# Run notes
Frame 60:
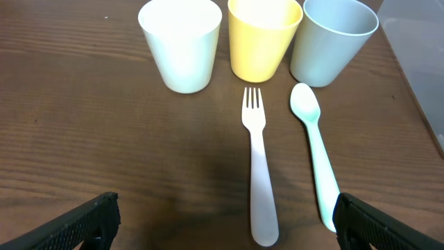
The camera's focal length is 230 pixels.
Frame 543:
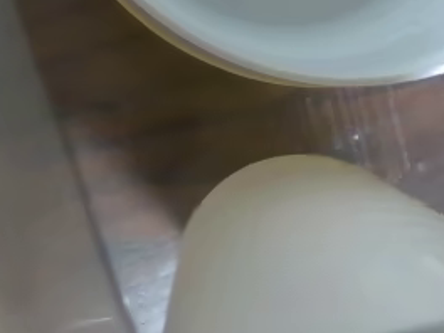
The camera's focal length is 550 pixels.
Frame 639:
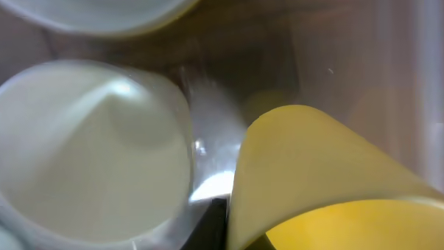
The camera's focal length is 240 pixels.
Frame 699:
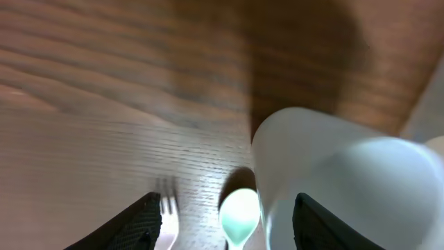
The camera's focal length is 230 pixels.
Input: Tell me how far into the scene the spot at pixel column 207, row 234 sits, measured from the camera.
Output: Around 19.4 centimeters
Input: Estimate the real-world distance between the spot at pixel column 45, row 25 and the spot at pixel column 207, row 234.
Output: Around 18.9 centimeters
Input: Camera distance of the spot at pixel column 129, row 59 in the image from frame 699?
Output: Around 14.2 centimeters
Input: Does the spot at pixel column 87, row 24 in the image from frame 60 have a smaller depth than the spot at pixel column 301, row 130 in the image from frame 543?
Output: Nope
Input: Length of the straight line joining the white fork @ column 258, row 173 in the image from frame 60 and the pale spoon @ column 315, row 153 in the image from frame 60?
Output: Around 6.3 centimeters
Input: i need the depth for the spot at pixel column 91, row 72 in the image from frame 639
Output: Around 15.7 centimeters
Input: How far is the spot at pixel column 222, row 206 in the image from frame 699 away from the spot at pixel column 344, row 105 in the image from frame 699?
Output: Around 12.1 centimeters
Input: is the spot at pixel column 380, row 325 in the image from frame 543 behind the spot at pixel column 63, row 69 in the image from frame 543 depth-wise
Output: Nope
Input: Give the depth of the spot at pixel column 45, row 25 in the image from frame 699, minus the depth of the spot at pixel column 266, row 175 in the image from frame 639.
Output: 4.5 centimeters
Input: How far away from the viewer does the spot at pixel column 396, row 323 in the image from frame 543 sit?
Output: Around 6.8 centimeters
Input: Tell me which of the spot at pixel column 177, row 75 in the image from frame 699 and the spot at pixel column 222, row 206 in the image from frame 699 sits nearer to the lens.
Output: The spot at pixel column 177, row 75 in the image from frame 699
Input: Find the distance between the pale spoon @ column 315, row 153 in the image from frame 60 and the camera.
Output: Around 22.3 centimeters
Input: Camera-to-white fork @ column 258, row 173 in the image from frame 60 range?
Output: Around 21.0 centimeters
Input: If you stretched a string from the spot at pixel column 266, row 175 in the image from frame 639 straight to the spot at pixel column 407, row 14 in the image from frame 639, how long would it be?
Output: Around 15.7 centimeters
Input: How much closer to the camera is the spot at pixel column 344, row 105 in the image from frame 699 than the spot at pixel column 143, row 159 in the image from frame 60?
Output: 5.1 centimeters
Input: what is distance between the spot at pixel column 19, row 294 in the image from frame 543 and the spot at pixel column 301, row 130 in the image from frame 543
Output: Around 10.1 centimeters
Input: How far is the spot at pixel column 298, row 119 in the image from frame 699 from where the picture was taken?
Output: Around 14.0 centimeters
